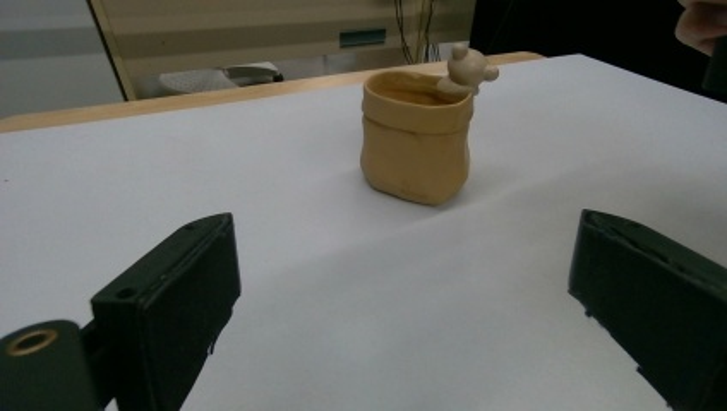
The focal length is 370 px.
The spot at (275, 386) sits 0.17 metres from the camera.
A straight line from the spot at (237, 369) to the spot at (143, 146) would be 0.24 metres long.
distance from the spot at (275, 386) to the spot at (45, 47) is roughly 1.38 metres
